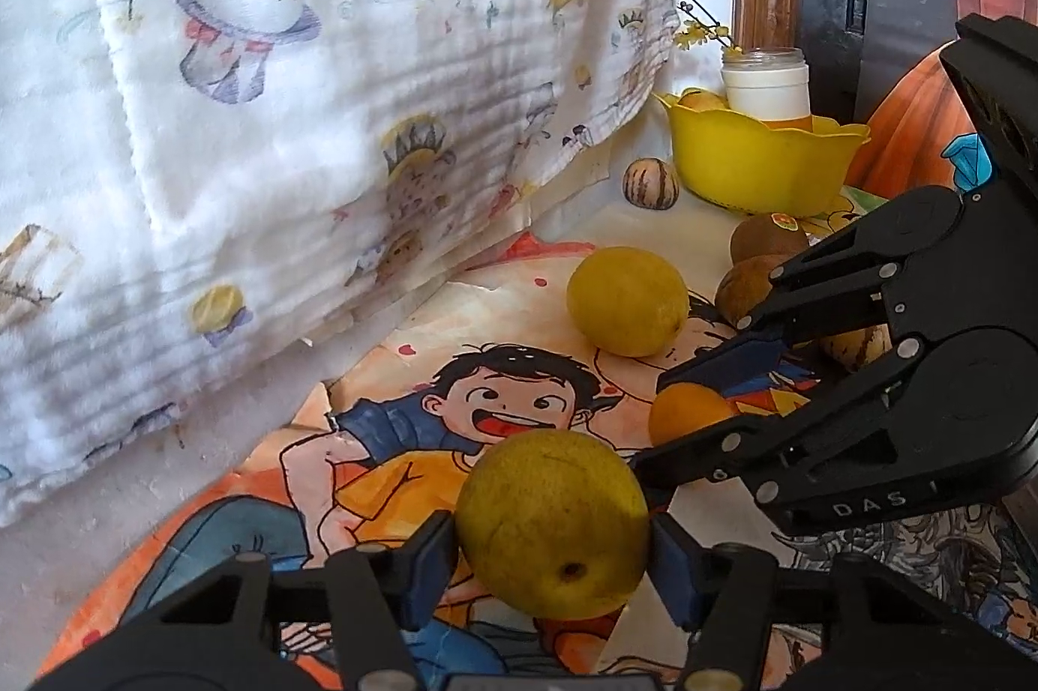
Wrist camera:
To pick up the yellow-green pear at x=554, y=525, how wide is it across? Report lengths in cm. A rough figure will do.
Roughly 5 centimetres
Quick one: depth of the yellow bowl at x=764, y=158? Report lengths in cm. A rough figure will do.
Roughly 42 centimetres
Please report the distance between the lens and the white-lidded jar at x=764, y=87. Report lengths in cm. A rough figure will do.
Roughly 41 centimetres
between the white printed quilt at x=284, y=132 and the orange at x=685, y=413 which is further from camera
The orange
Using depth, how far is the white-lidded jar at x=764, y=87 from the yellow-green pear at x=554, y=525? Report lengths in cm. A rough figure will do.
Roughly 45 centimetres
